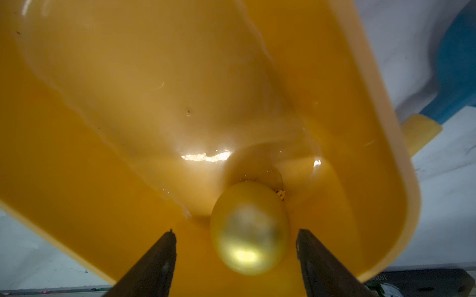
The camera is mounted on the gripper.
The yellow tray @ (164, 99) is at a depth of 0.121 metres.
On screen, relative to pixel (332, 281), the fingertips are higher.
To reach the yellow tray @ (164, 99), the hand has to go left.
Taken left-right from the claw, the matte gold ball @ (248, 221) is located 0.008 metres to the right.
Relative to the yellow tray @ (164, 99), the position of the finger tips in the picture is lower.
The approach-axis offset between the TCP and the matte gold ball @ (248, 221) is 0.014 metres.
